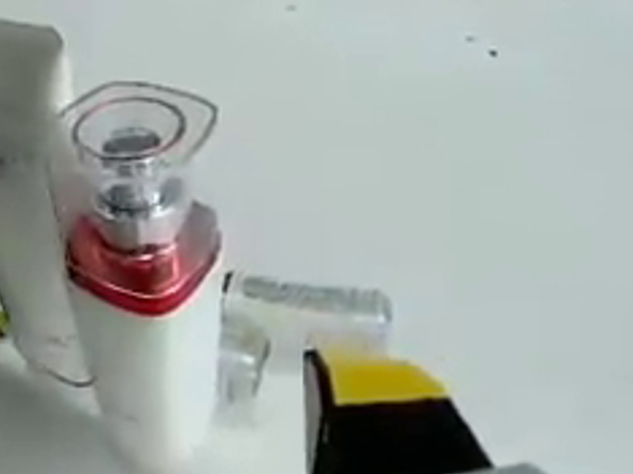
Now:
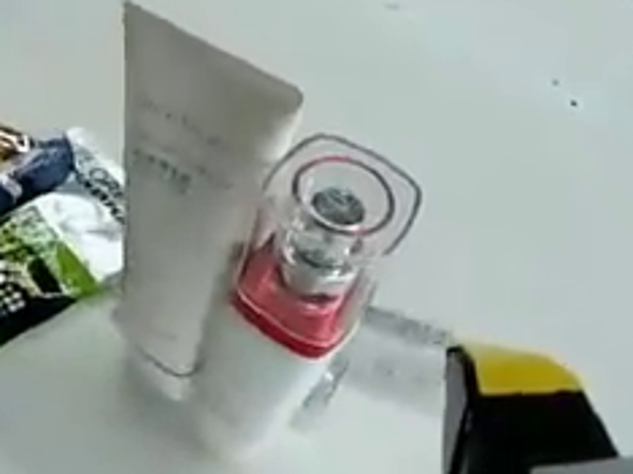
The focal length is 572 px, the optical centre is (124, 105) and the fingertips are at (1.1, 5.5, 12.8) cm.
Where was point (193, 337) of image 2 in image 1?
[74, 336]
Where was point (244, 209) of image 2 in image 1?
[54, 175]
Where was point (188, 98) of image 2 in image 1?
out of view
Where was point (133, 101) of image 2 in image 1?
out of view
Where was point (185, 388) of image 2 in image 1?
[94, 399]
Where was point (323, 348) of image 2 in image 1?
[163, 300]
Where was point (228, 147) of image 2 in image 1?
[18, 112]
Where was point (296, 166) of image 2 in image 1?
[79, 113]
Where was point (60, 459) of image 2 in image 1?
out of view
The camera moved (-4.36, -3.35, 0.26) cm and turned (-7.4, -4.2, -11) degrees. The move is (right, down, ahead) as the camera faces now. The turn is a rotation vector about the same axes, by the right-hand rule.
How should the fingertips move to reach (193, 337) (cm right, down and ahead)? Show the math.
In image 1: (74, 336)
Lens distortion: too large to triangulate
Estimated depth ≈ 20.3 cm
Right of the camera ≈ 2.6 cm
Down from the camera ≈ 8.8 cm
Offset = (right, down, depth) - fingertips = (2.6, 8.8, 20.3) - (1.1, 5.5, 12.8) = (1.5, 3.3, 7.5) cm
Is that point where the fingertips would close? no
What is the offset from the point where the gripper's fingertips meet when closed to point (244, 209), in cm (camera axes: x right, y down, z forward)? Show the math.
In image 1: (54, 175)
Lens distortion: small
Corrected for the turn = (54, 175) rotated by (7.4, 4.2, 11) degrees = (91, 91)
Parallax in x = 91 - 244 = -153 px
Pixels from centre = 91 - 124 = -33 px
Depth = (focal length · move right - pixels from centre · move ahead) / parallax = (572 · (-4.36) - (-33) · 0.26) / (-153) = (-2493.92 - (-8.58)) / (-153) = -2485.34 / (-153) = 16.2 cm
Right of the camera = (x - centre x) · depth / focal length = (244 - 124) · 16.2 / 572 = 3.4 cm
Down from the camera = (y - centre y) · depth / focal length = (209 - 105) · 16.2 / 572 = 2.9 cm
Offset = (right, down, depth) - fingertips = (3.4, 2.9, 16.2) - (1.1, 5.5, 12.8) = (2.3, -2.6, 3.4) cm
Is that point where the fingertips would close? no
